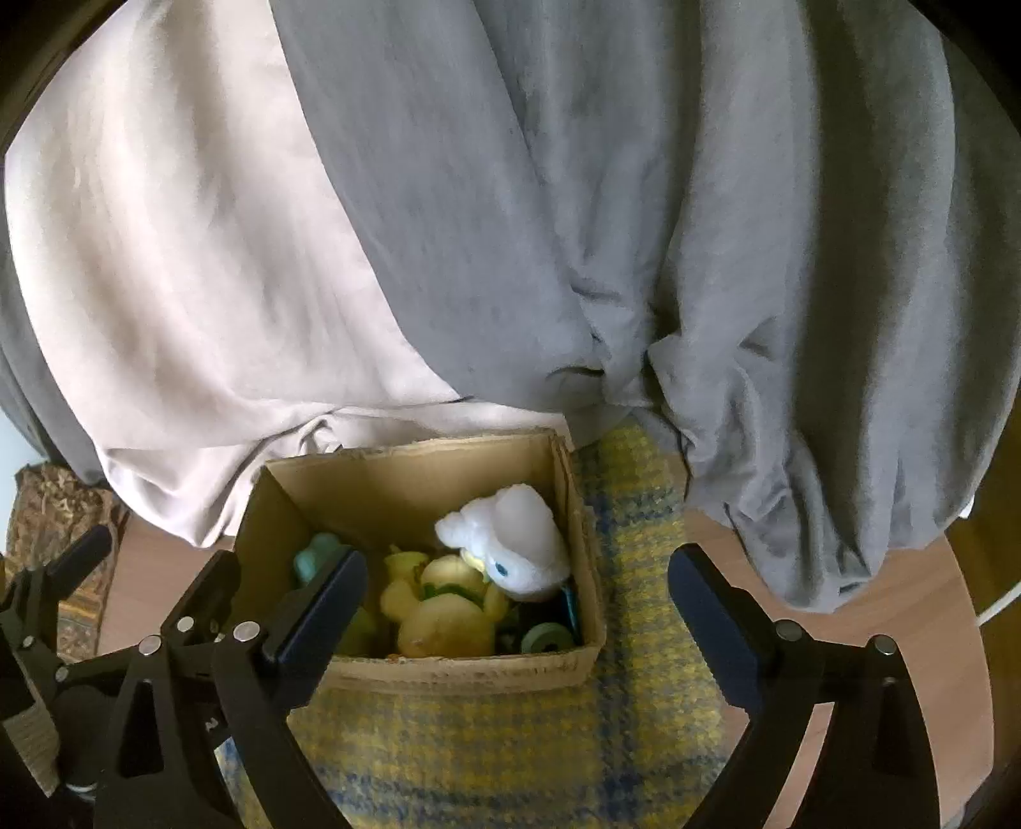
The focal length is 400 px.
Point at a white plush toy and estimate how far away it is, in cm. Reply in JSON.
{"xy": [508, 536], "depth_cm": 21.8}
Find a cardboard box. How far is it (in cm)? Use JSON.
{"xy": [381, 499], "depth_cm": 29.9}
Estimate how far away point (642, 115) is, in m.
0.225
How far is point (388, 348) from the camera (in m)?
0.392
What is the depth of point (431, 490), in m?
0.295
